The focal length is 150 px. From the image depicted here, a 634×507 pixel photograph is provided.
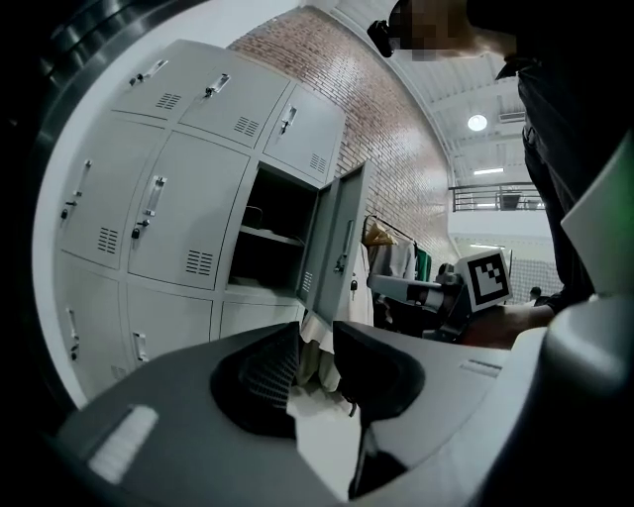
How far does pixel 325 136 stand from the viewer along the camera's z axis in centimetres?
54.3

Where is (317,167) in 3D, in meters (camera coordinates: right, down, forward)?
(0.002, -0.332, 0.539)

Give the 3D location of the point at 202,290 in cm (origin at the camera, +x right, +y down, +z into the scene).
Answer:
(-32.8, 11.0, 36.2)

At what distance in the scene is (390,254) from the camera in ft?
3.551

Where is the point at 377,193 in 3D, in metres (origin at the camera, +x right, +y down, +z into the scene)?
(0.630, -0.610, 1.424)

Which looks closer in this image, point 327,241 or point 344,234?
point 344,234

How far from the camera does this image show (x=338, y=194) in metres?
0.428

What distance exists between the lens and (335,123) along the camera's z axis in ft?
1.852

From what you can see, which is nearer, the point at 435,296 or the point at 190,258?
the point at 435,296

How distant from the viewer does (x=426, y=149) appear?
92.80 inches

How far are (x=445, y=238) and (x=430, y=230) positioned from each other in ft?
5.206

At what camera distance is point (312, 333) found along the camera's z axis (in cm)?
86.4

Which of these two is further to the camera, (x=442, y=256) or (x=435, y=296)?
(x=442, y=256)

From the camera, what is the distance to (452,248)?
418.7 cm

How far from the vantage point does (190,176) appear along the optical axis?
0.313 metres

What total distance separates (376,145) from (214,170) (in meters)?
1.698

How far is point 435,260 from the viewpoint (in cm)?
289.6

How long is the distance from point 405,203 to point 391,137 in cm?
91.3

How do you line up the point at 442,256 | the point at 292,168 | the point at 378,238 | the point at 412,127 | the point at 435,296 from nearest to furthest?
1. the point at 435,296
2. the point at 292,168
3. the point at 378,238
4. the point at 412,127
5. the point at 442,256

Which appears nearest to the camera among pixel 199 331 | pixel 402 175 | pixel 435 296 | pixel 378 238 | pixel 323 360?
pixel 435 296

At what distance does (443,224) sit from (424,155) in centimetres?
184.9

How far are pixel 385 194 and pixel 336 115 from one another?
1.159 meters

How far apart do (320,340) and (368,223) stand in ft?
2.869
